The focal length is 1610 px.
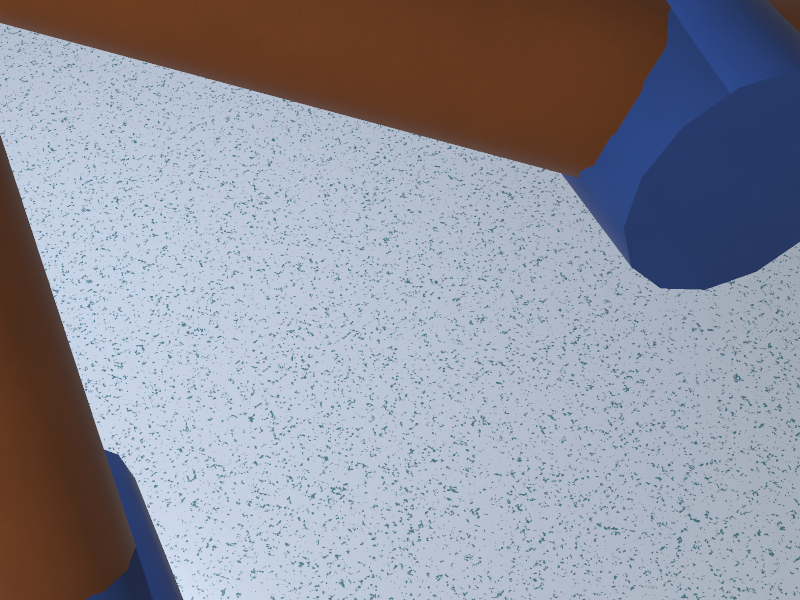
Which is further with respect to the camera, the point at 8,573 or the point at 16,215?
the point at 8,573

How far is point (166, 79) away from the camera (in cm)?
131.9

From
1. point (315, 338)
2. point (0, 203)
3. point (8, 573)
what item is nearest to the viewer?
point (0, 203)

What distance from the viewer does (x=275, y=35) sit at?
51.3 cm

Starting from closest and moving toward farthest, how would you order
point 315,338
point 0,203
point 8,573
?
1. point 0,203
2. point 8,573
3. point 315,338

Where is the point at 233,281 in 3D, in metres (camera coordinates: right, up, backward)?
(-0.120, 0.013, -1.160)

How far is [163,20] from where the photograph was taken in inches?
19.66

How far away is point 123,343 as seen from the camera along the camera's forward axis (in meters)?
1.121

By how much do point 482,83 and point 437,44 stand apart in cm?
2.4

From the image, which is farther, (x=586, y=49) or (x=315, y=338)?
(x=315, y=338)

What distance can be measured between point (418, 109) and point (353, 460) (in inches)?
20.58

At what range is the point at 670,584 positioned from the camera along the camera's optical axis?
3.213 ft

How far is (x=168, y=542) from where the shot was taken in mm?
1006

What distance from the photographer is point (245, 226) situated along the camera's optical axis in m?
1.199

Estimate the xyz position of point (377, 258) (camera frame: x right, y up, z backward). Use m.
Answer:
(-0.016, 0.030, -1.174)

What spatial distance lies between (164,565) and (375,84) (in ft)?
1.051

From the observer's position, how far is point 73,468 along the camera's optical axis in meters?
0.663

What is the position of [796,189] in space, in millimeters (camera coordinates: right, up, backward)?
(151, 42, -614)

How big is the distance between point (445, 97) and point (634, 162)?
0.075 m

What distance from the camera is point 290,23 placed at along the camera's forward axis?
0.513 metres

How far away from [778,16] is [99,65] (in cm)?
83.5

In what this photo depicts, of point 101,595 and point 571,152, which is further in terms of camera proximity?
point 101,595

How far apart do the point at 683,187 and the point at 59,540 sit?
11.84 inches
